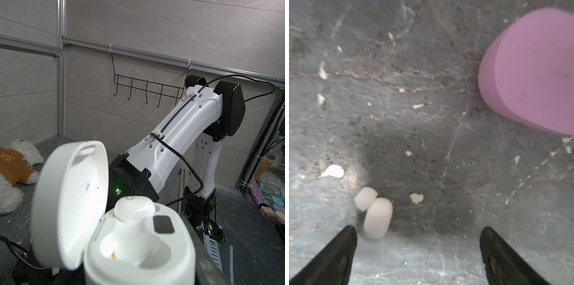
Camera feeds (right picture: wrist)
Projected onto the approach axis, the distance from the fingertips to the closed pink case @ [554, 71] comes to 0.8 cm.
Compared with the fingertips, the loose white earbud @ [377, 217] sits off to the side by 2.3 cm left.
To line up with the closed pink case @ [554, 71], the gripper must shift right.
